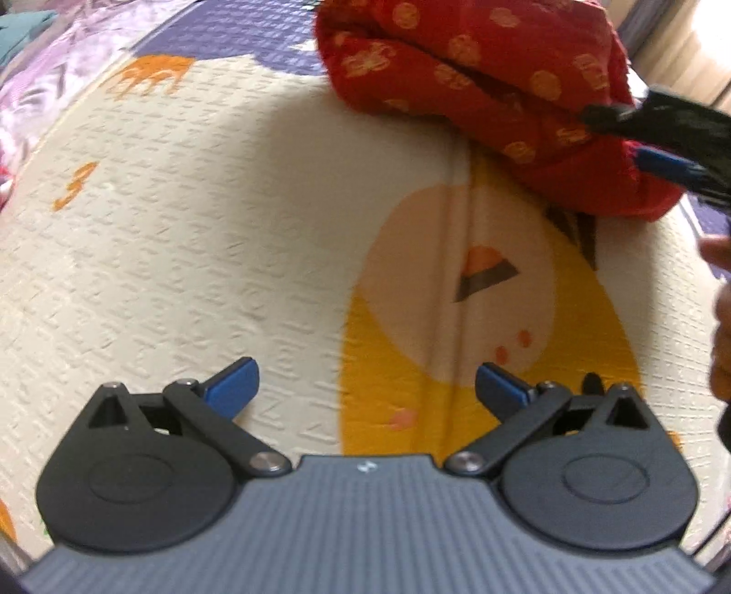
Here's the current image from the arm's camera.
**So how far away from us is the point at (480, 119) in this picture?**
223mm.

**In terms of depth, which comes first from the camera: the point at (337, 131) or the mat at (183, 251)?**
The mat at (183, 251).

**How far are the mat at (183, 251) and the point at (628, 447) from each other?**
216mm.

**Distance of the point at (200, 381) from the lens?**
151mm.

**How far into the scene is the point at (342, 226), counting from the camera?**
206mm.

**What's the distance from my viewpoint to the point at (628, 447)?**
51mm.

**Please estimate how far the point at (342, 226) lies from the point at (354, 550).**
183mm.

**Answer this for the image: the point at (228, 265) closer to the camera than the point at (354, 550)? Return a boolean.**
False

